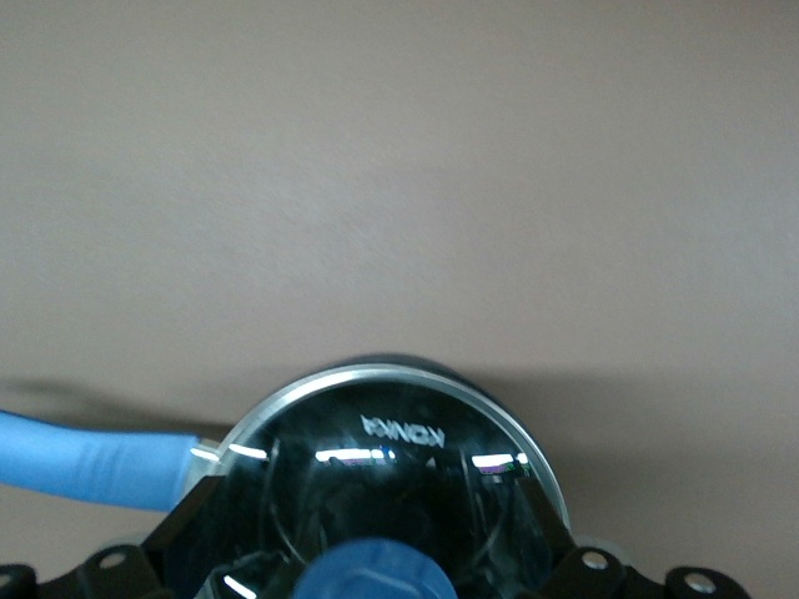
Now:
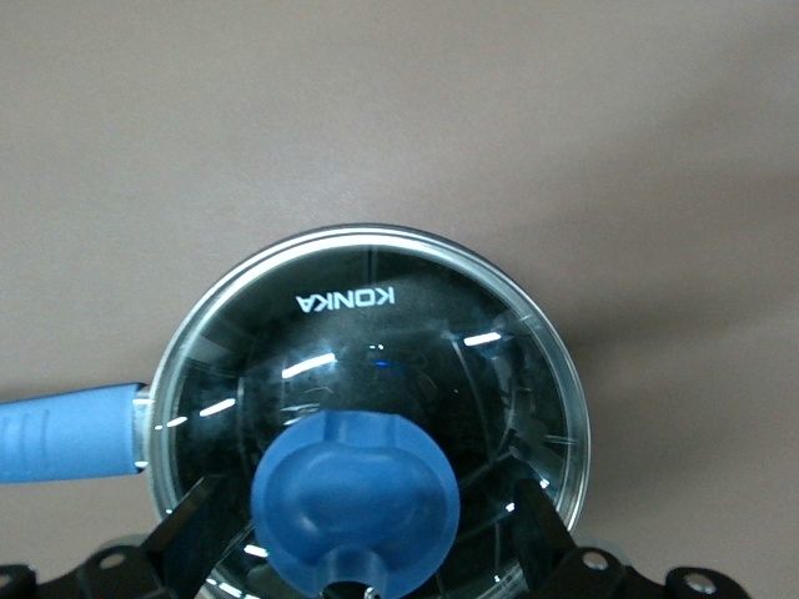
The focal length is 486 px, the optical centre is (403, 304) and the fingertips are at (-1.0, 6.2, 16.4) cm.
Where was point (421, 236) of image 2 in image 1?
[476, 394]
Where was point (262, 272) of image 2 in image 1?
[339, 382]
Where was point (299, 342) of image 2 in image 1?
[349, 445]
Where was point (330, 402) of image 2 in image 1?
[359, 497]
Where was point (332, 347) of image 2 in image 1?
[375, 456]
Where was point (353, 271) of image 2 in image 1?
[415, 409]
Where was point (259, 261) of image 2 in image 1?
[337, 371]
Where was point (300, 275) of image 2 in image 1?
[370, 398]
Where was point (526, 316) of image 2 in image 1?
[537, 469]
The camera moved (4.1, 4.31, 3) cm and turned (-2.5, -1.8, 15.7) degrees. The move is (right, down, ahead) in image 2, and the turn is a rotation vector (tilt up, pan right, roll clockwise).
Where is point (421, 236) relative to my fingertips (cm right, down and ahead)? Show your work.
In image 1: (476, 394)
Lens distortion: small
With the camera's turn undone = (476, 394) rotated by (2.5, 1.8, -15.7) degrees = (510, 348)
Parallax in y = 348 - 236 = 112 px
Pixels from centre = 348 - 304 = 44 px
Depth = (focal length * move down - pixels from centre * move ahead) / parallax = (486 * 4.31 - 44 * 3) / 112 = (2094.66 - 132) / 112 = 1962.66 / 112 = 17.5 cm
Right of the camera = (x - centre x) * depth / focal length = (421 - 403) * 17.5 / 486 = 0.6 cm
Down from the camera = (y - centre y) * depth / focal length = (236 - 304) * 17.5 / 486 = -2.4 cm
From the fingertips = (right, down, depth) - fingertips = (0.6, -2.4, 17.5) - (-1.0, 6.2, 16.4) = (1.6, -8.6, 1.1) cm
Is that point where the fingertips would close? no
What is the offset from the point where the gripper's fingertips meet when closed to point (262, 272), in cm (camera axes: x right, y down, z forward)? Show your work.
In image 1: (339, 382)
Lens distortion: small
With the camera's turn undone = (339, 382) rotated by (2.5, 1.8, -15.7) degrees = (375, 373)
Parallax in x = 375 - 262 = 113 px
Pixels from centre = 375 - 403 = -28 px
Depth = (focal length * move right - pixels from centre * move ahead) / parallax = (486 * 4.1 - (-28) * 3) / 113 = (1992.6 - (-84)) / 113 = 2076.6 / 113 = 18.4 cm
Right of the camera = (x - centre x) * depth / focal length = (262 - 403) * 18.4 / 486 = -5.3 cm
Down from the camera = (y - centre y) * depth / focal length = (272 - 304) * 18.4 / 486 = -1.2 cm
From the fingertips = (right, down, depth) - fingertips = (-5.3, -1.2, 18.4) - (-1.0, 6.2, 16.4) = (-4.3, -7.4, 2.0) cm
Is that point where the fingertips would close? no
